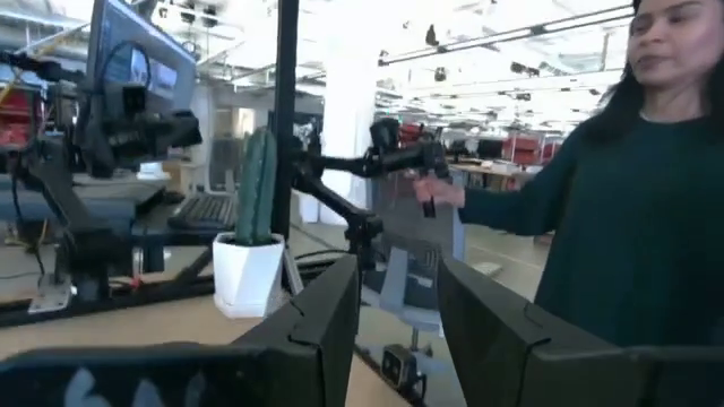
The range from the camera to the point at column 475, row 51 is 5.30 meters.
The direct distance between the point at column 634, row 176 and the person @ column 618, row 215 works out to 0.07 meters.
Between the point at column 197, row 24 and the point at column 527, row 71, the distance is 4.78 meters.
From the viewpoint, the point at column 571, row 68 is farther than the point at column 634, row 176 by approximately 4.39 meters.
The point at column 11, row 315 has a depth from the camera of 0.68 meters.
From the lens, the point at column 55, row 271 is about 0.74 meters away.
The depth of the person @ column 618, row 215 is 0.65 meters.
